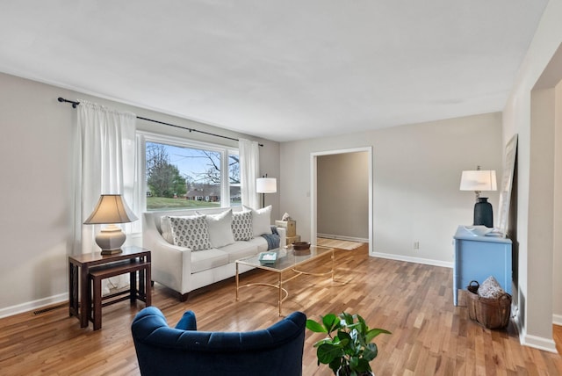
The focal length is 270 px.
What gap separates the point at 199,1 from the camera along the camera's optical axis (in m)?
1.60

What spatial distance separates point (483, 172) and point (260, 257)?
294 centimetres

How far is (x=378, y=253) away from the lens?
4.96 meters

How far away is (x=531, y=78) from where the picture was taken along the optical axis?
206 centimetres

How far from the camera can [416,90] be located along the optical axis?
3.04 m

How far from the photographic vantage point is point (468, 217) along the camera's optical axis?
412cm

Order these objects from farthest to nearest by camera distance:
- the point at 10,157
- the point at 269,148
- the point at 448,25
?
1. the point at 269,148
2. the point at 10,157
3. the point at 448,25

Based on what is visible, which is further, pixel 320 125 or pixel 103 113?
pixel 320 125

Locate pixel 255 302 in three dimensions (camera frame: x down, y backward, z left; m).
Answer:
(1.25, -3.00, 0.28)

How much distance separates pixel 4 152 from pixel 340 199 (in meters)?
5.89

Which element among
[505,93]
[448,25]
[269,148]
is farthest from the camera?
[269,148]

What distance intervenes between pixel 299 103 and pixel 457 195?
9.32 ft

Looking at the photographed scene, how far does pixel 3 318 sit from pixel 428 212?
17.8ft

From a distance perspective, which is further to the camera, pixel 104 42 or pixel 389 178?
pixel 389 178

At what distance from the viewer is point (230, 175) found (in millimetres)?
5094

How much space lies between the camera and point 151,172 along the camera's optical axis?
387 centimetres

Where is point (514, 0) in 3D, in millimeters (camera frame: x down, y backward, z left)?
(-1085, -1589, -1349)

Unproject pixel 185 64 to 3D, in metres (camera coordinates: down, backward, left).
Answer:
(-1.09, -2.42, 0.84)

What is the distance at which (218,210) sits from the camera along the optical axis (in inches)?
182

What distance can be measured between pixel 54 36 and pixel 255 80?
62.5 inches

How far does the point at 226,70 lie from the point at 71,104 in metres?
1.89

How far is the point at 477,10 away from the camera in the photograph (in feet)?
5.51

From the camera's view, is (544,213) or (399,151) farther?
(399,151)
